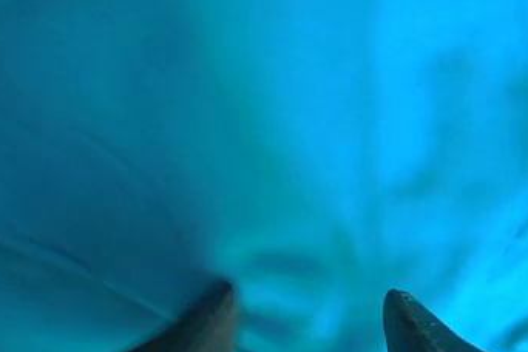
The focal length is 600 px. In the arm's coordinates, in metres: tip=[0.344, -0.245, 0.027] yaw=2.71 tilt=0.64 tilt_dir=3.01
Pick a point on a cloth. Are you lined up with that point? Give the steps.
Cloth: at (324, 79)
Spot straight below the gripper: (284, 278)
Offset right in the image ≈ 0.011 m
Offset up in the image ≈ 0.052 m
Image right, in the arm's axes = (cos(yaw), sin(yaw)) = (cos(2.71), sin(2.71)) = (-0.908, 0.418)
Image up, in the arm's axes = (-sin(yaw), cos(yaw)) = (-0.418, -0.908)
Move = offset right × image right + offset up × image up = 0.011 × (-0.908, 0.418) + 0.052 × (-0.418, -0.908) = (-0.032, -0.043) m
Target = tip + move = (0.344, -0.245) + (-0.032, -0.043) = (0.312, -0.288) m
Distance to move = √((-0.032)² + (-0.043)²) = 0.054 m
Lined up (within 0.02 m)? 0.054 ≥ 0.02, so no
